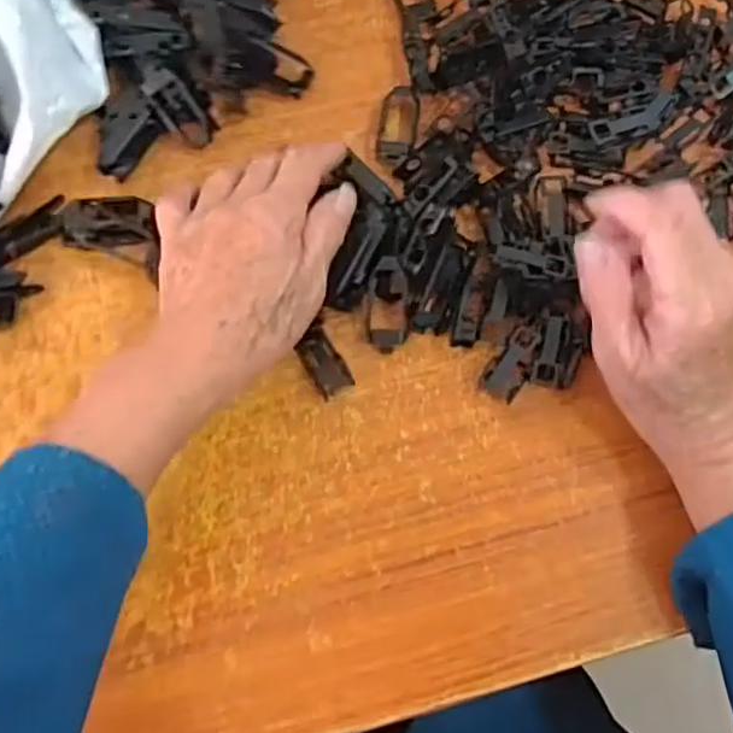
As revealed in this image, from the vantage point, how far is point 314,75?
1.491 feet

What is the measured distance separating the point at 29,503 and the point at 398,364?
193 mm

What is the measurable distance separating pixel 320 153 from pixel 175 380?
14.2 centimetres

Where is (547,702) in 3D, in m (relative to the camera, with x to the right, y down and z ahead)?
(0.107, 0.195, 0.462)

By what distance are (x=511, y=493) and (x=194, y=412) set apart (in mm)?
166

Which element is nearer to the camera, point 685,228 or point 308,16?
point 685,228

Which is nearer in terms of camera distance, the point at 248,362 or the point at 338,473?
the point at 248,362

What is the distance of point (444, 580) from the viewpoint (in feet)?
1.263

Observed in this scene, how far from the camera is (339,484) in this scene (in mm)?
400

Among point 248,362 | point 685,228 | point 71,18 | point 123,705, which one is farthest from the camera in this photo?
point 71,18

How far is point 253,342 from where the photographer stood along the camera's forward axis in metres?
0.346

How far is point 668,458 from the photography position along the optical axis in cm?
35.4

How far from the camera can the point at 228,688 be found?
14.92 inches

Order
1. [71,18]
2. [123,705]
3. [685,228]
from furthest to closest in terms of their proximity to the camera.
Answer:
1. [71,18]
2. [123,705]
3. [685,228]

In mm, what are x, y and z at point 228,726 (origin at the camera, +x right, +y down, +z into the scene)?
(-63, 165, 375)

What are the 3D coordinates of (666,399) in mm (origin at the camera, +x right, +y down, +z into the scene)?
(133, 15, 334)

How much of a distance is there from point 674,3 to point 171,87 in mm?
308

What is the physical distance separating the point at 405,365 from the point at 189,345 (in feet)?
0.409

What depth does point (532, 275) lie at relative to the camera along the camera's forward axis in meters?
0.386

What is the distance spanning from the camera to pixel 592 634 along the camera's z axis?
14.61 inches

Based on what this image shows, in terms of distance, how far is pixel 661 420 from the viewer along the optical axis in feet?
1.127

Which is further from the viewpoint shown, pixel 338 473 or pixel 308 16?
pixel 308 16

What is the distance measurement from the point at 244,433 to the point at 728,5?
15.49 inches
